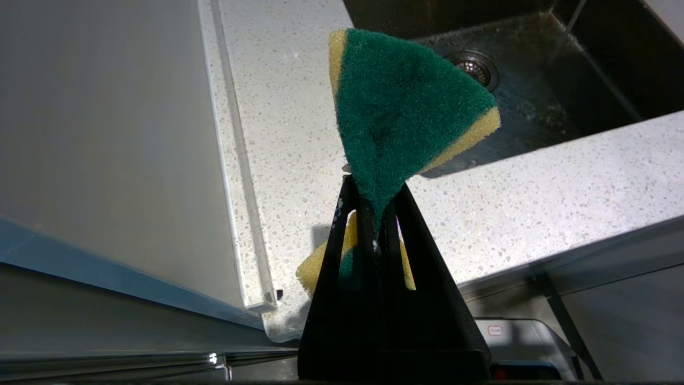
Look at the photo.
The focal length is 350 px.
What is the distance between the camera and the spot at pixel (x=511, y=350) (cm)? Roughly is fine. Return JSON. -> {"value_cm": 89}
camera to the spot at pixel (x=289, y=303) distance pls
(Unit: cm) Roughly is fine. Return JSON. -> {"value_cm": 29}
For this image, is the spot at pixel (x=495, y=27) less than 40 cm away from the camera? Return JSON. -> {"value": false}
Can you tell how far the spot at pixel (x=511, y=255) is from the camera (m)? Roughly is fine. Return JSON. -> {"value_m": 0.30}
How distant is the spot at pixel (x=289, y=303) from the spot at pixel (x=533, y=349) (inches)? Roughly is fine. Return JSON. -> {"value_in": 34}
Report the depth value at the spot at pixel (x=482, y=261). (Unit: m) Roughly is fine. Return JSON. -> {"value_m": 0.30}
